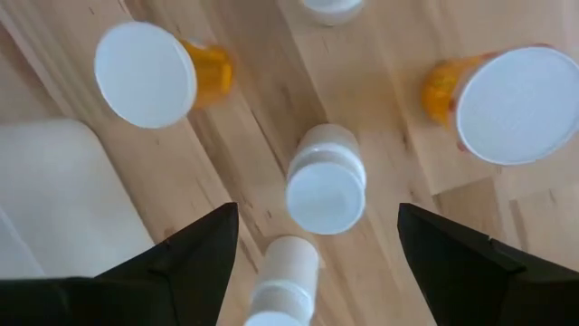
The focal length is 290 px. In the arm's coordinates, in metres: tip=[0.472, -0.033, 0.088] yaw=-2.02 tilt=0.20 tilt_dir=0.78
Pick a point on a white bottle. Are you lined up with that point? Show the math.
White bottle: pixel (326, 182)
Spot straight below the gripper: (326, 192)
Offset right in the picture: about 0.000 m
Offset up in the picture: about 0.005 m
Picture right, in the arm's axes = (cos(yaw), sin(yaw)) = (cos(-2.02), sin(-2.02)) = (-0.434, -0.901)
Picture up, in the arm's axes = (-sin(yaw), cos(yaw)) = (0.901, -0.434)
Move = offset right * picture right + offset up * picture up = 0.000 * (-0.434, -0.901) + 0.005 * (0.901, -0.434) = (0.005, -0.002) m
Goal = tip + move = (0.472, -0.033) + (0.005, -0.002) = (0.477, -0.035) m
Length of the move = sqrt(0.005^2 + (-0.002)^2) = 0.005 m
Lined up (within 0.02 m)? 0.005 < 0.02, so yes
